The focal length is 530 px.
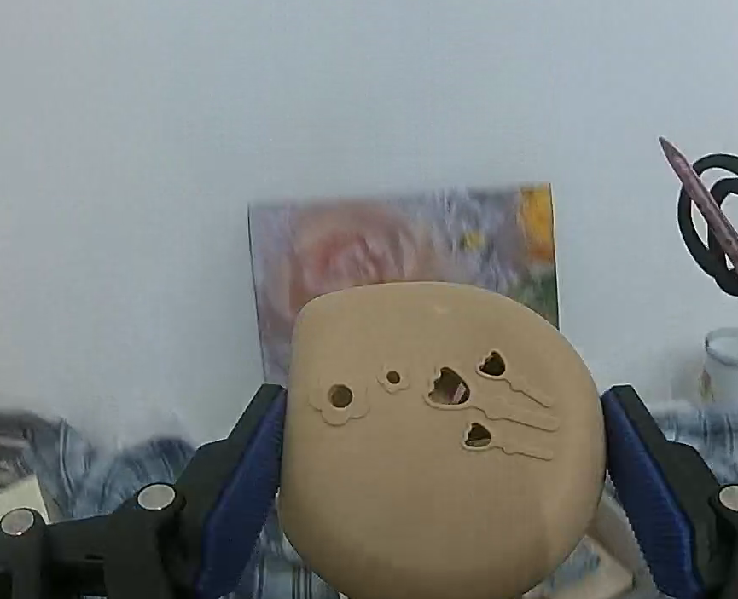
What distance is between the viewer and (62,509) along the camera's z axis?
0.403 metres

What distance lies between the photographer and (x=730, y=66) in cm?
50.5

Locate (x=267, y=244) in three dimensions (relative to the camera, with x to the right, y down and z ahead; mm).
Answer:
(-96, -51, 486)

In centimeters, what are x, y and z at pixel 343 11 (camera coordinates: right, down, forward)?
(-3.2, -27.0, 44.4)

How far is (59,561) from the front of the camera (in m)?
0.068

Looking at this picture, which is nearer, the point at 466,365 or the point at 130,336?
the point at 466,365

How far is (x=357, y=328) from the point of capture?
0.126 metres

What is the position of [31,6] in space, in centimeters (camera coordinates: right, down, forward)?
(-36.2, -28.2, 39.3)

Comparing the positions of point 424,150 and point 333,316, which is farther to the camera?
point 424,150

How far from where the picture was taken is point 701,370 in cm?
63.8

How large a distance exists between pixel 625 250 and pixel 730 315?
233mm

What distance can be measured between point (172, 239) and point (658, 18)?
0.589m

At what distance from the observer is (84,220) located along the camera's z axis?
469 mm

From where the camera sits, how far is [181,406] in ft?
1.769

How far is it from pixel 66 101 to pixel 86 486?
1.194ft

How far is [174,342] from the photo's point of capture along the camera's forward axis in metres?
0.517

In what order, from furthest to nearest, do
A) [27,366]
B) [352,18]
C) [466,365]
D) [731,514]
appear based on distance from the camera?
[27,366]
[352,18]
[466,365]
[731,514]

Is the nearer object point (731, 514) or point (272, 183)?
point (731, 514)

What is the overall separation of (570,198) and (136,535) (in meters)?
0.543

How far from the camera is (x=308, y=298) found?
492 millimetres

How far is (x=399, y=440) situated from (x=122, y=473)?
1.349 feet

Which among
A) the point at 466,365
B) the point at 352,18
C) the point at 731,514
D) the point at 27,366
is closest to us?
the point at 731,514

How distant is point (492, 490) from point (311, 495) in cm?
3.8
